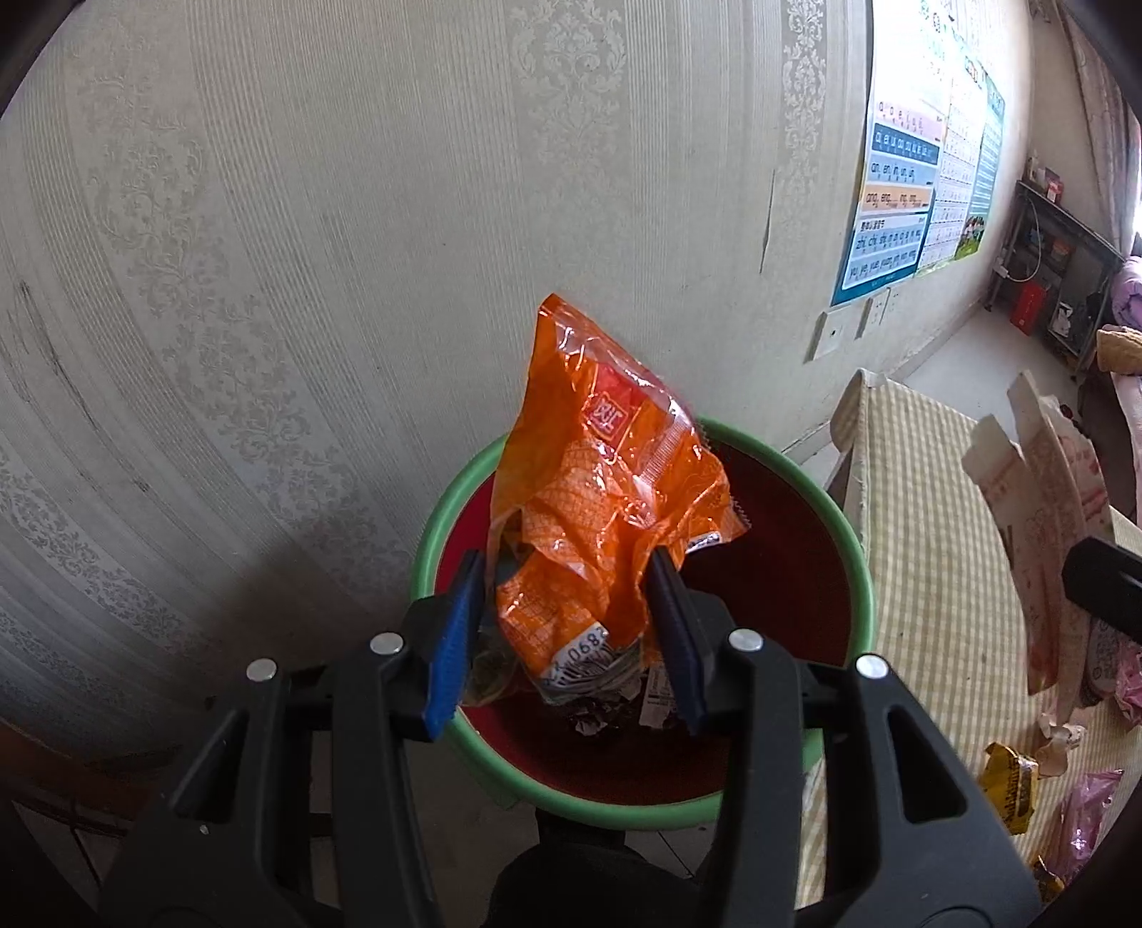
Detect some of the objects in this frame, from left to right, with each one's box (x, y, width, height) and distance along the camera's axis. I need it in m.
- white wall socket: [812, 303, 50, 57]; 0.573 m
- white wall socket: [856, 289, 33, 49]; 0.617 m

